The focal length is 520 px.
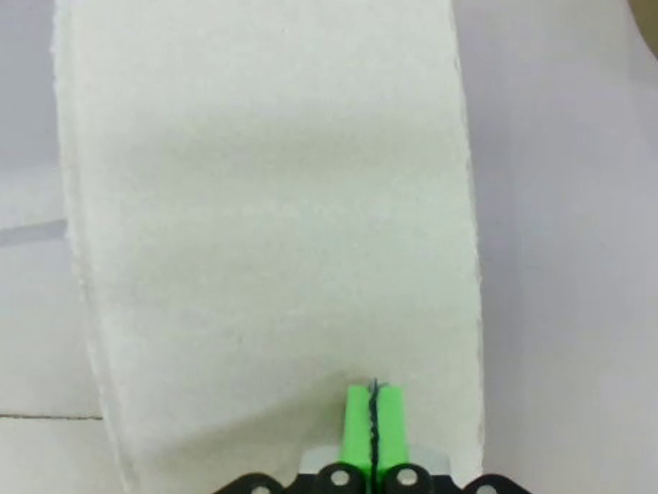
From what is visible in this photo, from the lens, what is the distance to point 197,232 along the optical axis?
0.126 metres

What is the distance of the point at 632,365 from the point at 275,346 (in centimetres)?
20.4

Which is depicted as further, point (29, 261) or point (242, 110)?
point (29, 261)

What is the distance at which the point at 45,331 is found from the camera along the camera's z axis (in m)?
0.225

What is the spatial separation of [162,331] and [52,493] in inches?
7.39

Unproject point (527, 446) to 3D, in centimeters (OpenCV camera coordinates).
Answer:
(10.1, 10.1, 23.6)

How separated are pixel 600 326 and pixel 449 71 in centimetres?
17.1

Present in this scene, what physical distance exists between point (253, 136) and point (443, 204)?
50 mm

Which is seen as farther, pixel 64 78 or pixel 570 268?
pixel 570 268

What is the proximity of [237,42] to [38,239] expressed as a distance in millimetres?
160

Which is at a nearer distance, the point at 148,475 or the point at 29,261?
the point at 148,475

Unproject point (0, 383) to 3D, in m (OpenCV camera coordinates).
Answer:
(-0.174, 0.069, 0.227)

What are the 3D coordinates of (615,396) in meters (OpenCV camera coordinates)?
(0.151, 0.077, 0.235)

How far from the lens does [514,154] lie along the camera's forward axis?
0.221 meters

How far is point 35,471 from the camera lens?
0.758ft

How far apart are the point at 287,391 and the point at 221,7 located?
0.332ft

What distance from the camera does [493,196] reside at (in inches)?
8.79

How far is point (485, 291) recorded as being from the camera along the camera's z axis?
22.8 cm

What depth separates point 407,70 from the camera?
0.410ft

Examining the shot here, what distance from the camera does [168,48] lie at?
120 mm

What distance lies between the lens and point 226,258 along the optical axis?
0.127 m
